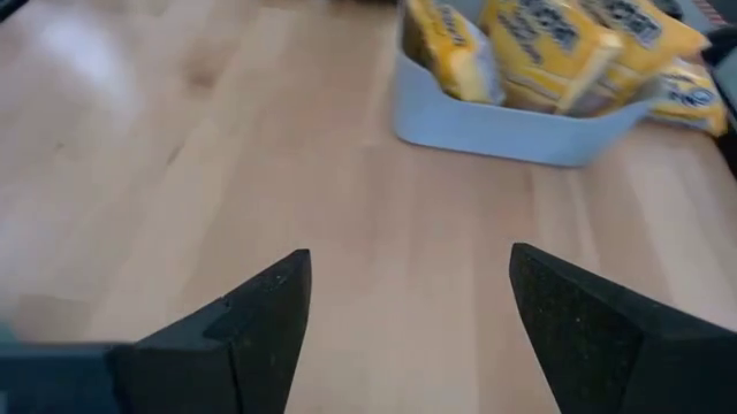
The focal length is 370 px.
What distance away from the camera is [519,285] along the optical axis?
3.85 inches

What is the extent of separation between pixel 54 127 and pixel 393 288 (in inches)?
11.84

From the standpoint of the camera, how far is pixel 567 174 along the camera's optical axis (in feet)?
1.064

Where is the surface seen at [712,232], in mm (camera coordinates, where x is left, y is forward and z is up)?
(-277, 301, -22)

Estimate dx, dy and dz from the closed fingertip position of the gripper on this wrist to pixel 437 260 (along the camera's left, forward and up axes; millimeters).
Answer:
(-37, 157, -20)

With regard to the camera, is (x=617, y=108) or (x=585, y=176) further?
(x=585, y=176)

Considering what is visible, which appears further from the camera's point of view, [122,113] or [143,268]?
[122,113]

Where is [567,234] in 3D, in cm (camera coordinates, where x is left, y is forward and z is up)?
(-15.3, 28.9, -2.1)

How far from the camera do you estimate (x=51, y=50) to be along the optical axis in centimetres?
35.5

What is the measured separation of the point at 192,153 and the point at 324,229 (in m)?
0.127

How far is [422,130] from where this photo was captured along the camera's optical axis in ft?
0.996

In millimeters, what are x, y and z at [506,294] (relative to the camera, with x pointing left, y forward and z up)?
(-93, 256, -60)

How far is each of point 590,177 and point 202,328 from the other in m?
0.344

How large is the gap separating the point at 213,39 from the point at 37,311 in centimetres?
28.9

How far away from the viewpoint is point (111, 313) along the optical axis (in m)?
0.226

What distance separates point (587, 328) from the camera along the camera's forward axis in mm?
72

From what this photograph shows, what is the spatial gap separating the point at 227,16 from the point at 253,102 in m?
0.146

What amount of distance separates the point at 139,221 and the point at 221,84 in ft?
0.503

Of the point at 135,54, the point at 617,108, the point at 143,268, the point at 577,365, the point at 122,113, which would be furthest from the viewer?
the point at 135,54

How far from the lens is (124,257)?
0.246 m

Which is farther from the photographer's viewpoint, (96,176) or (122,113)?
(122,113)

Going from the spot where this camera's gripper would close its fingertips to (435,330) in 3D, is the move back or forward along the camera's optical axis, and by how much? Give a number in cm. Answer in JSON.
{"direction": "forward", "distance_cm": 12.9}

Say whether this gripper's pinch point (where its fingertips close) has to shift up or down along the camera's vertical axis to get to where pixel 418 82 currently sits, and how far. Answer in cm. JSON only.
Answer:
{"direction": "up", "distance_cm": 10.7}

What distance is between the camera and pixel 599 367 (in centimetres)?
7.0

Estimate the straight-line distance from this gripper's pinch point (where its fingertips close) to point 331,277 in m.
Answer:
0.150

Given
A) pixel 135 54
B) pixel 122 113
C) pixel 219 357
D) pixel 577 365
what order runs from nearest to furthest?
1. pixel 219 357
2. pixel 577 365
3. pixel 122 113
4. pixel 135 54

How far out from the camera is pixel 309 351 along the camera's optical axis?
8.82 inches
